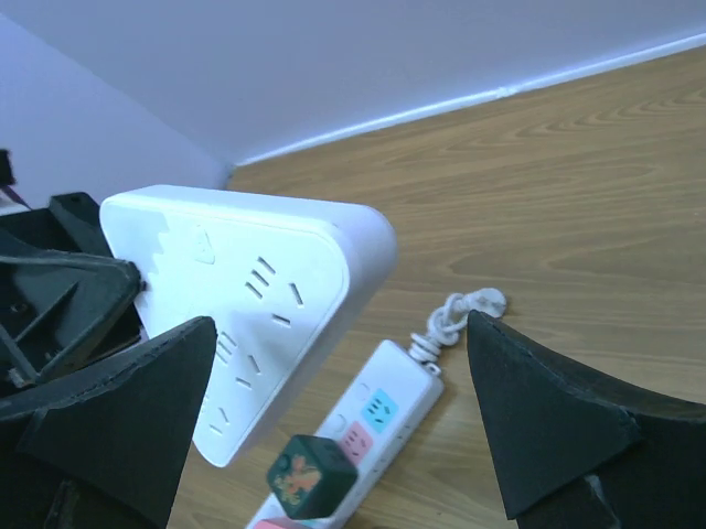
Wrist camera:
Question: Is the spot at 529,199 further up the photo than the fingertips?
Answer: yes

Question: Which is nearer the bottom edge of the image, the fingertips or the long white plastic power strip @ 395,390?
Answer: the long white plastic power strip @ 395,390

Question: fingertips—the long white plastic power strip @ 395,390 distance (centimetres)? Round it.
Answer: 31cm

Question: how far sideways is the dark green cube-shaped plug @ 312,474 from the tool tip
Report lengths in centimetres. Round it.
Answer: 3cm left

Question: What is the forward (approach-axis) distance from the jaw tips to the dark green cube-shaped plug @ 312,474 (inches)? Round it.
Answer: 1in

